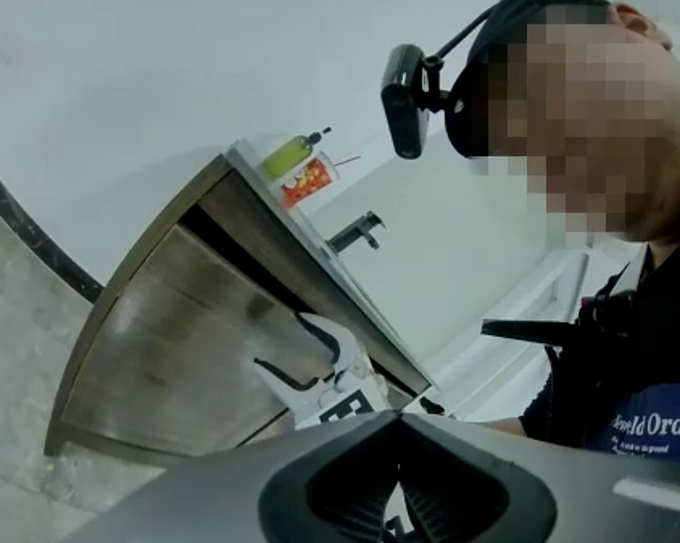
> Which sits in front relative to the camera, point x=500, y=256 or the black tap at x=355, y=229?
The black tap at x=355, y=229.
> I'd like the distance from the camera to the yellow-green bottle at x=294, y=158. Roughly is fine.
58 cm.
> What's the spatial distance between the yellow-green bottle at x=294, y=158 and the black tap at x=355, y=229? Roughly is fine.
27 cm.
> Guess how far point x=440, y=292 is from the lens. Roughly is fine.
144 cm.
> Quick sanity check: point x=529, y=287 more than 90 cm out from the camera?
Yes.
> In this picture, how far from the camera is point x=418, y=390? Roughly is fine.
63 cm.
